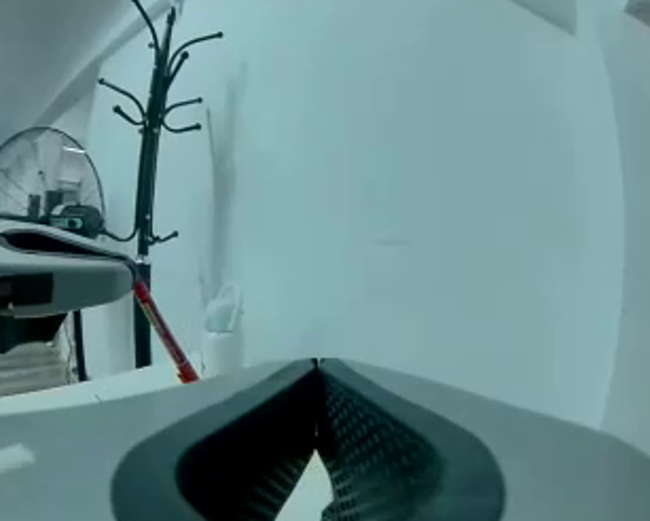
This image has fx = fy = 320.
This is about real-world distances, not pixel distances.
- distance the spot at (x=250, y=60) to the spot at (x=339, y=464): 103.3cm.
- the spot at (x=420, y=274)–the spot at (x=585, y=37) distance: 53.7cm.
- deeper of the spot at (x=551, y=329) and the spot at (x=250, y=60): The spot at (x=250, y=60).
- lens-to-spot at (x=420, y=274) distance: 61.1cm.
- the spot at (x=585, y=37) observed depth: 38.0cm.
- more distant of the spot at (x=608, y=248) / the spot at (x=339, y=464): The spot at (x=608, y=248).
- spatial distance the spot at (x=608, y=248) to the spot at (x=89, y=7): 372.5cm.
